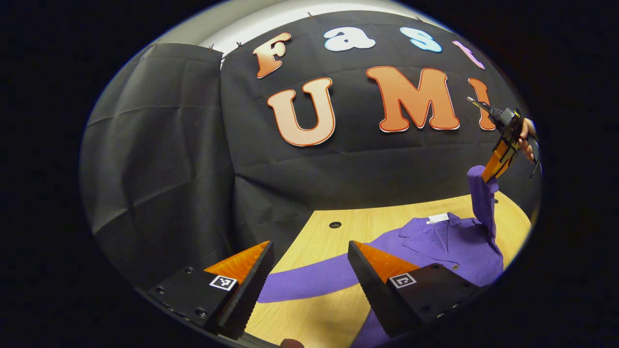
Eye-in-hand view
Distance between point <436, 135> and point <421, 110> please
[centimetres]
The Euclidean distance from point <436, 135> to point <421, 110> measures 13cm.
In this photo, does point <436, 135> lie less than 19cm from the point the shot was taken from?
No.
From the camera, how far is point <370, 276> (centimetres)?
The distance between the lens and point <370, 276> is 8cm.
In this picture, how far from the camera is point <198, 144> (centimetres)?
Along the camera's viewing axis, point <198, 144> is 66cm out.
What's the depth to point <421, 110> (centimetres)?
Point <421, 110> is at a depth of 45cm.
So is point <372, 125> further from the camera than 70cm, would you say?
No.
